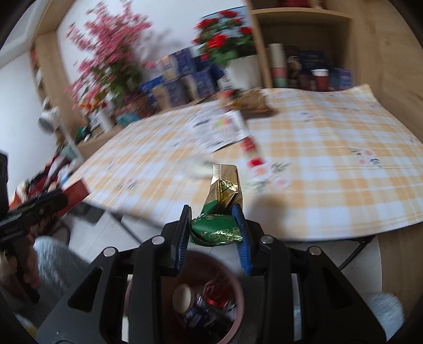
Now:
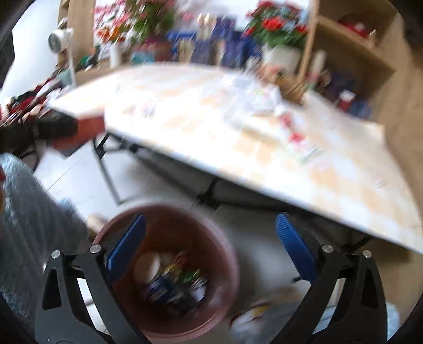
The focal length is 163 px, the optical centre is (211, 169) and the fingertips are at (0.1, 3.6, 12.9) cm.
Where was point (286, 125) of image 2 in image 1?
[246, 150]
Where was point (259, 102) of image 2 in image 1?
[222, 134]
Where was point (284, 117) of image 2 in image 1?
[244, 143]
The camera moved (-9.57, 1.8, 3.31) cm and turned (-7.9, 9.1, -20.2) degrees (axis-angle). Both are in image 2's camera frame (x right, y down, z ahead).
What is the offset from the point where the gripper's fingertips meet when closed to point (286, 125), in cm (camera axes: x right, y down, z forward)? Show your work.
In image 1: (246, 150)
Lens distortion: too large to triangulate
Estimated depth ≈ 26.0 cm
Right of the camera ≈ 13.1 cm
Down from the camera ≈ -7.9 cm
From the fingertips = (right, down, depth) − fingertips = (13.1, -7.9, 26.0) − (0.1, 3.6, 12.9) = (13.0, -11.5, 13.1) cm
Between the fingers? no
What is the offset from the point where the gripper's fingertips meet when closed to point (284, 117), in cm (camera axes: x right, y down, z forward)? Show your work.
In image 1: (244, 143)
Lens distortion: too large to triangulate
Estimated depth ≈ 27.7 cm
Right of the camera ≈ 13.7 cm
Down from the camera ≈ -9.9 cm
From the fingertips = (right, down, depth) − fingertips = (13.7, -9.9, 27.7) − (0.1, 3.6, 12.9) = (13.6, -13.5, 14.8) cm
Between the fingers? no
